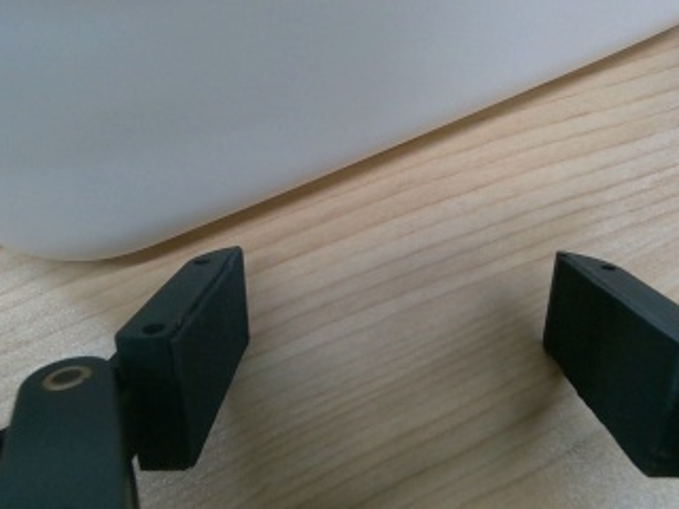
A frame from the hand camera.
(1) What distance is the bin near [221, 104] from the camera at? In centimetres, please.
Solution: Somewhere near 8.0 centimetres.
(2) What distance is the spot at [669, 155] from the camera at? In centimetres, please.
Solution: Somewhere near 13.2 centimetres.
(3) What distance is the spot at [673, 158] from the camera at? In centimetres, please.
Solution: Somewhere near 13.2 centimetres.
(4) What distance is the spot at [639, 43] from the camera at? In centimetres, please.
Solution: Somewhere near 15.7 centimetres.
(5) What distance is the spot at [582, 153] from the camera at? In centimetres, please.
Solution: Somewhere near 13.3 centimetres.
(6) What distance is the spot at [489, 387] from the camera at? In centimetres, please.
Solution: Somewhere near 10.2 centimetres.
